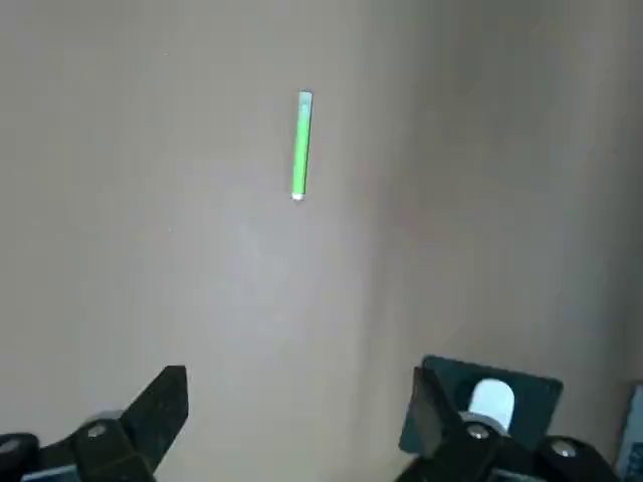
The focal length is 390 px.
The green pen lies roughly 38.3cm from the fingertips.
